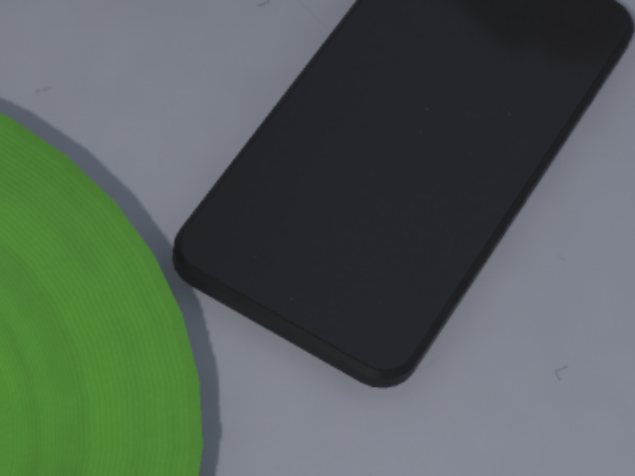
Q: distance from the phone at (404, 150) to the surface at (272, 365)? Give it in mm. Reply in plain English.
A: My estimate is 76 mm.
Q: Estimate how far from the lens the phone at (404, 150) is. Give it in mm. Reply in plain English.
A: 610 mm.
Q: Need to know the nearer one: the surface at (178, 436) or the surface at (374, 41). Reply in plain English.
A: Looks like the surface at (178, 436).
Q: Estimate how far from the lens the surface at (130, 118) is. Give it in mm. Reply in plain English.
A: That's 615 mm.
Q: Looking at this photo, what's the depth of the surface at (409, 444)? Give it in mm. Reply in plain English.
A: About 570 mm from the camera.
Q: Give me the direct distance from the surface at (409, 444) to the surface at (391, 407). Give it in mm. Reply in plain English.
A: roughly 12 mm
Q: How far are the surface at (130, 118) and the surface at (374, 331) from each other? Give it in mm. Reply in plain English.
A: Around 97 mm, point to point.
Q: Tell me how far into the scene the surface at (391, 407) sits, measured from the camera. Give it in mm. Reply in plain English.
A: The camera is 576 mm from the surface at (391, 407).
